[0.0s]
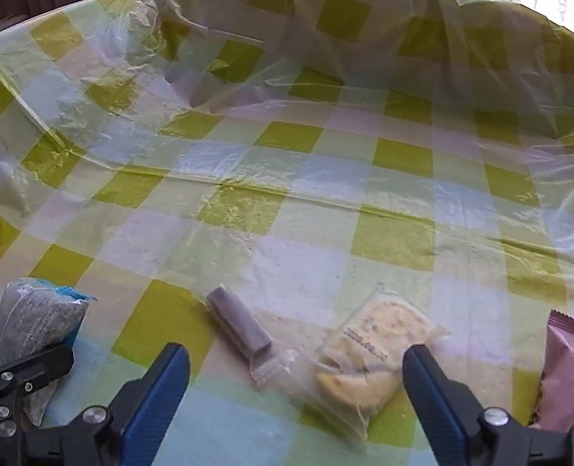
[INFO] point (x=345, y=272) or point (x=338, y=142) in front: point (x=345, y=272)
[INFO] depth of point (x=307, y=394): 146 millimeters
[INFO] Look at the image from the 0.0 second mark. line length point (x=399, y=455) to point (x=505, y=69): 411 millimeters
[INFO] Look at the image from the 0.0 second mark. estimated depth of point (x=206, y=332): 176 millimeters
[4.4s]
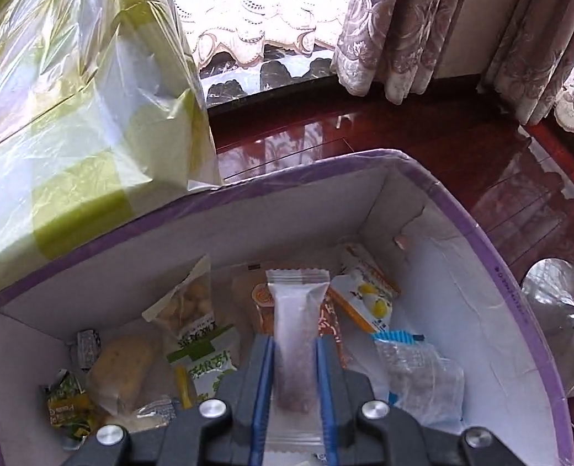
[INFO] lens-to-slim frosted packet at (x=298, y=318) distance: 105 millimeters
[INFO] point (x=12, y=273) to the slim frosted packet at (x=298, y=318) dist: 155 millimeters
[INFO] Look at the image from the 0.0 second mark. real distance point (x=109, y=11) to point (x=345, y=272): 443 millimeters
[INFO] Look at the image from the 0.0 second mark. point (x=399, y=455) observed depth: 125 millimeters
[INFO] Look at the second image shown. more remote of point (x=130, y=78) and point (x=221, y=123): point (x=221, y=123)
